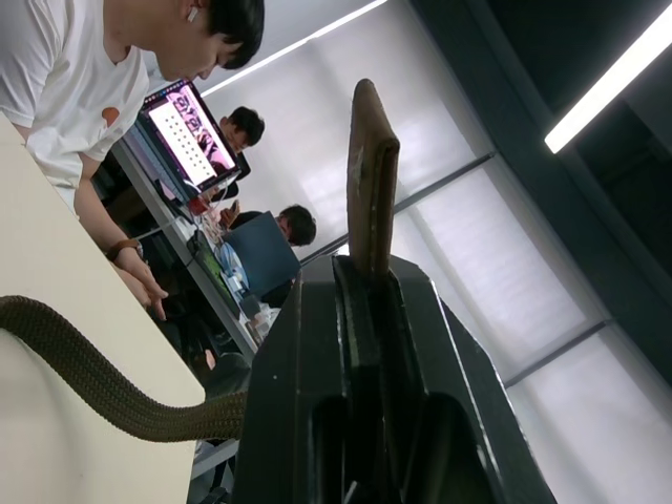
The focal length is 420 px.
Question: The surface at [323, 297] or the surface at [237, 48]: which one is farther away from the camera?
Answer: surface at [237, 48]

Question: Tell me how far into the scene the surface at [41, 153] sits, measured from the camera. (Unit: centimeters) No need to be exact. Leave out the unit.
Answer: 81

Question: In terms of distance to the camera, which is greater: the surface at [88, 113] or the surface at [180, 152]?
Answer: surface at [180, 152]

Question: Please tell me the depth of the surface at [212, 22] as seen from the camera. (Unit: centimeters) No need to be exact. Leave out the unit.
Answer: 84

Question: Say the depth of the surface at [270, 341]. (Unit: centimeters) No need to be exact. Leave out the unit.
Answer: 6

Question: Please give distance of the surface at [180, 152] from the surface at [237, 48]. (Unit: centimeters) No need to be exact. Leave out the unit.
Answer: 88

